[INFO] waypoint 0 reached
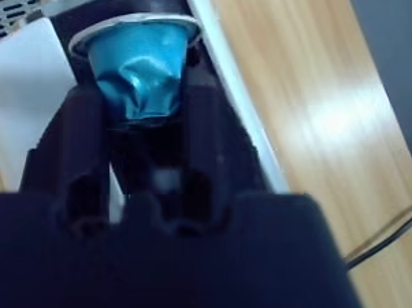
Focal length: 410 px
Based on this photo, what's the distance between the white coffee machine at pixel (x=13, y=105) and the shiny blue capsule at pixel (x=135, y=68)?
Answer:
4.7 cm
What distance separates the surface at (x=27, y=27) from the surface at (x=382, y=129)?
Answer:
45.4 cm
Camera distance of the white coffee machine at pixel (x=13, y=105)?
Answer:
12.4 cm
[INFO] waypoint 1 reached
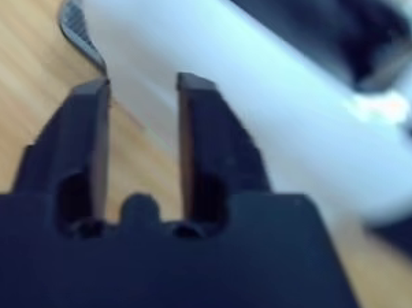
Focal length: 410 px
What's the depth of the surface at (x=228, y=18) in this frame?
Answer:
17.7 cm
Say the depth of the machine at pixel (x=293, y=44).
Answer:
17.6 cm
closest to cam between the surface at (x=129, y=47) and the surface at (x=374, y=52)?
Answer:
the surface at (x=374, y=52)
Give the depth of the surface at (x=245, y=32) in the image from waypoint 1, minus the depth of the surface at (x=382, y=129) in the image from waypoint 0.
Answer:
-31.7 cm
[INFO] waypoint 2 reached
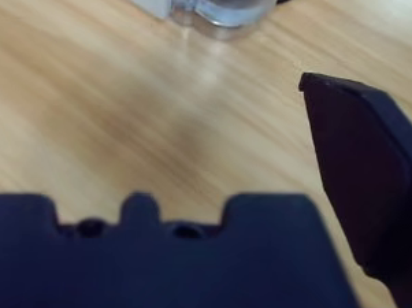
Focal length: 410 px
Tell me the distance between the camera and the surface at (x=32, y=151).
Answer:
29.4 cm
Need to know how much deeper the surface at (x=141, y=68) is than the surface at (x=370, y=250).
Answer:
21.5 cm
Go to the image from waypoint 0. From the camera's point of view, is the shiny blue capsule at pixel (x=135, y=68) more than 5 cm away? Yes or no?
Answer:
yes
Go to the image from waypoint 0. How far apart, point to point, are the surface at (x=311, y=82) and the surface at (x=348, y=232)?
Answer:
16.0 cm
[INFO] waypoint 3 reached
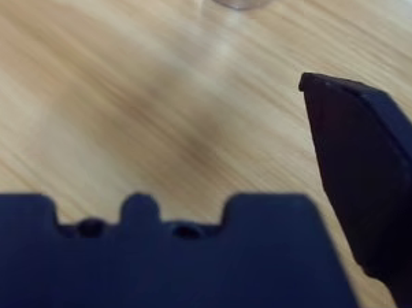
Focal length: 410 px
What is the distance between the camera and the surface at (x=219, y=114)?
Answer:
28.8 cm
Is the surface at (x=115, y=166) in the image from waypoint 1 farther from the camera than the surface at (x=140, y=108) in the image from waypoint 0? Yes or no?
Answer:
yes
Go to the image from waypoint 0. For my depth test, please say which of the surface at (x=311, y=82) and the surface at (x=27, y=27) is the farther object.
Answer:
the surface at (x=311, y=82)
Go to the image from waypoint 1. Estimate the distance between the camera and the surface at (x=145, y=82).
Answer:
25.5 cm
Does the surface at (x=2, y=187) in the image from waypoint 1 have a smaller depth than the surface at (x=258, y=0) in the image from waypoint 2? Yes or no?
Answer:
no
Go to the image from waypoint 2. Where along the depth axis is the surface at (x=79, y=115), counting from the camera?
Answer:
30.2 cm
